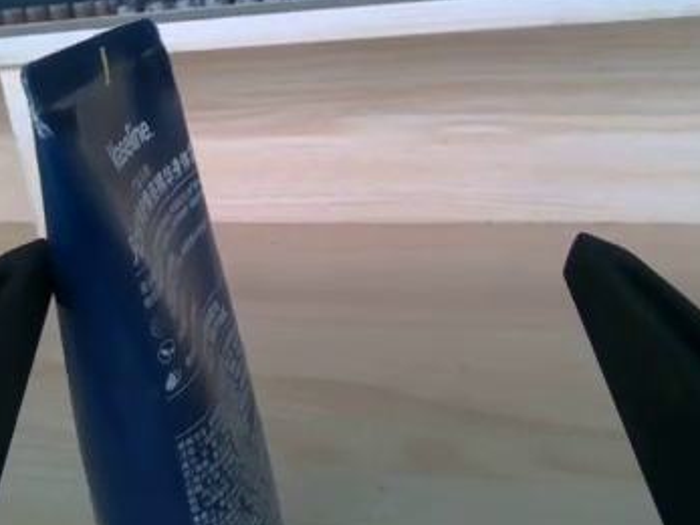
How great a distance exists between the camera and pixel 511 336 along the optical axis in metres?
0.356

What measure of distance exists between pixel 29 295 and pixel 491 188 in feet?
1.335

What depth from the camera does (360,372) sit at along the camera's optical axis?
330mm

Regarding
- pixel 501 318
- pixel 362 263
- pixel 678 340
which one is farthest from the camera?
pixel 362 263

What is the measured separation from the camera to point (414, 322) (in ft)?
1.221

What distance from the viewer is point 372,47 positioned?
0.438 meters

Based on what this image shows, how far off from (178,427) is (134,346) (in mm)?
19

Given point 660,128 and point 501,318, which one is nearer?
point 501,318

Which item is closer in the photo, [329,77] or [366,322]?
[366,322]

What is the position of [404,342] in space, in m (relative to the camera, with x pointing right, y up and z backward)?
(0.028, -0.042, -0.353)

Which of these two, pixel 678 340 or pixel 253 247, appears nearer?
pixel 678 340

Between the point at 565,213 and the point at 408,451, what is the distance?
25.8cm

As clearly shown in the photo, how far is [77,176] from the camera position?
0.343 ft

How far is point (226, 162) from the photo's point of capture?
0.487 meters

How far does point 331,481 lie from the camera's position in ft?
0.866

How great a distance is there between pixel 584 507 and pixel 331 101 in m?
0.300

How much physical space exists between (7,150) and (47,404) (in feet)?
0.953

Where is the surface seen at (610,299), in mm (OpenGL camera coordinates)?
(41, -6, -110)

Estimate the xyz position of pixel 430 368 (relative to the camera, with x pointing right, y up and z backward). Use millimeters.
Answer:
(39, -53, -332)

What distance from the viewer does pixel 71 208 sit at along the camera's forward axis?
0.347 ft

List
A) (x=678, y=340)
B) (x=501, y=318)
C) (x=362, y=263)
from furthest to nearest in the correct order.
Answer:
1. (x=362, y=263)
2. (x=501, y=318)
3. (x=678, y=340)

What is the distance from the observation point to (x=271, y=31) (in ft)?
1.238

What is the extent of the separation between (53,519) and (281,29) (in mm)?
278
